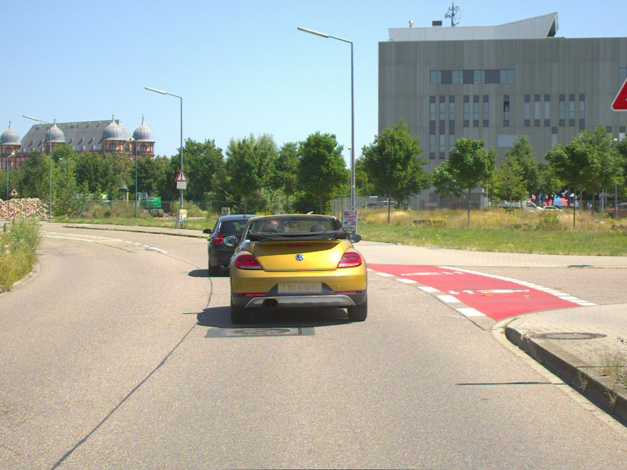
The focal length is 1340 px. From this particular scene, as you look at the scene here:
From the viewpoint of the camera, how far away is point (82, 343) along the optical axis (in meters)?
15.0

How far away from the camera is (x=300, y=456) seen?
801 centimetres

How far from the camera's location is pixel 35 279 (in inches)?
1147

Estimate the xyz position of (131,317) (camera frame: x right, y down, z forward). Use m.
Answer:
(-2.53, 1.13, 18.62)

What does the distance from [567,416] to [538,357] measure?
143 inches

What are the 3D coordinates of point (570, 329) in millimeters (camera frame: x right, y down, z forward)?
(2807, 1030, 14638)

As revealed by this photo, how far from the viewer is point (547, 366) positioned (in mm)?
12314

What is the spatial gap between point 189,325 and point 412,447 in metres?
8.97

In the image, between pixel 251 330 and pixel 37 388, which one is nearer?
pixel 37 388

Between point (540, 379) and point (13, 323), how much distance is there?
8.73 m

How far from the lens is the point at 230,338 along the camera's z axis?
15.3 m

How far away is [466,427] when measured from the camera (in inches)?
359

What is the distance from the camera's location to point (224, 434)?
8836mm

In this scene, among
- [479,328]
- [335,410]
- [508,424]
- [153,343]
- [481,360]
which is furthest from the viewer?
[479,328]

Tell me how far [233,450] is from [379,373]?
153 inches

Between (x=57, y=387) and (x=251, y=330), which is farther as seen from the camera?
(x=251, y=330)

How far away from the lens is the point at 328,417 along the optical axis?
31.4ft

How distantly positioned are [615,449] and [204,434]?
2.65 meters

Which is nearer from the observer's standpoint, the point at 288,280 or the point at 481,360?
the point at 481,360

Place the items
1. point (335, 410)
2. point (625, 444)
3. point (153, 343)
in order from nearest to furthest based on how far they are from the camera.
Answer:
point (625, 444)
point (335, 410)
point (153, 343)

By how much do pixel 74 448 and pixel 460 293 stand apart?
14558 mm

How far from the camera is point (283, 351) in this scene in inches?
549

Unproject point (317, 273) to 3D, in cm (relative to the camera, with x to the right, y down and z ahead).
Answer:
(4, 47, 1642)
